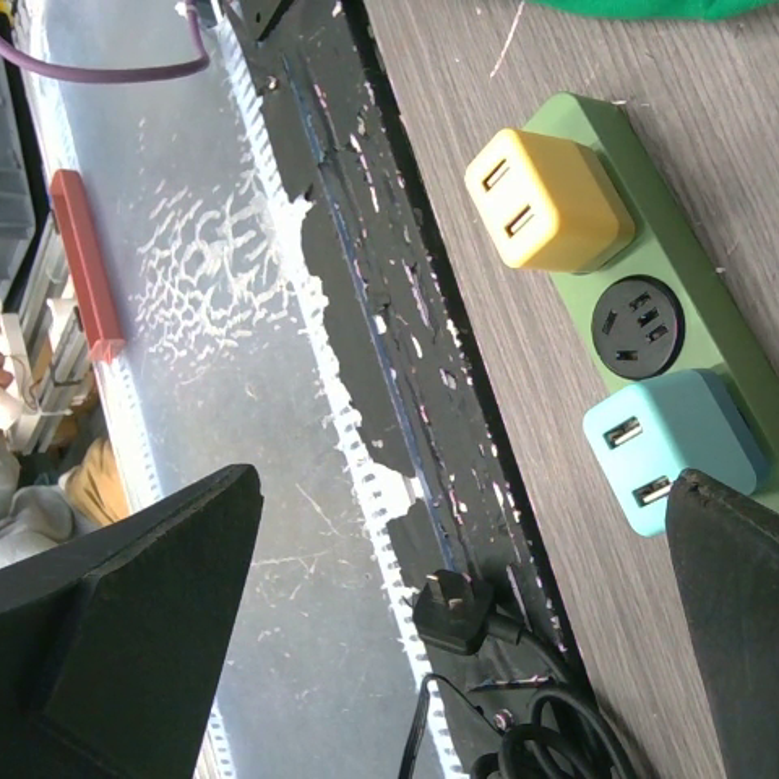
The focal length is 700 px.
(1) Before grasping the yellow plug, does the gripper need to go left? Return a boolean.
Solution: false
(2) Along the approach vector, what's the offset from the TCP to the yellow plug?
Solution: 9.2 centimetres
